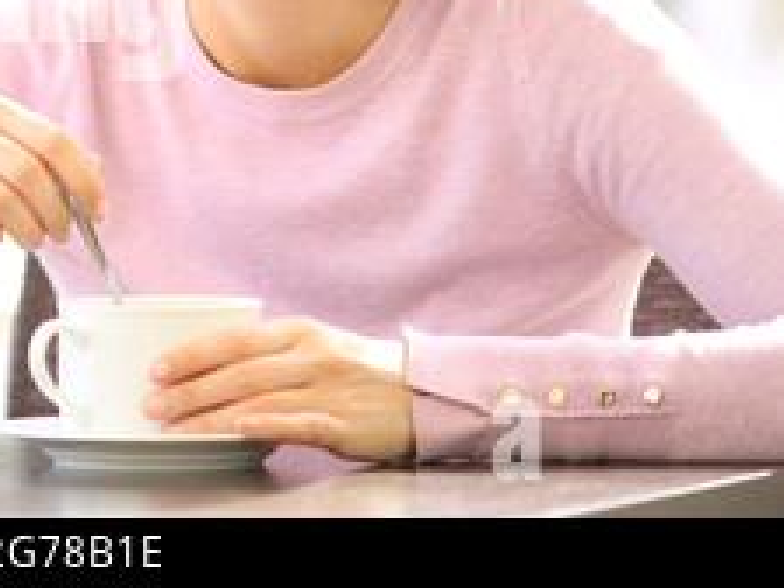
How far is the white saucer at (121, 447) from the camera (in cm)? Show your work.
Endpoints: (4, 431), (266, 460)
Physical size: about 11.4 cm
Size in the image = sqrt((266 - 4)^2 + (460 - 431)^2) = 264 px
Focal length: about 6130 px
Distance from the camera = focal length * physical size / size in the image = 6130 * 11.4 / 264 = 264.7 cm
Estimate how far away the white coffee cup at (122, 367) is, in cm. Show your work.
Endpoints: (45, 322), (253, 322)
Physical size: about 9.1 cm
Size in the image = 253 - 45 = 208 px
Distance from the camera = focal length * physical size / size in the image = 6130 * 9.1 / 208 = 268.2 cm
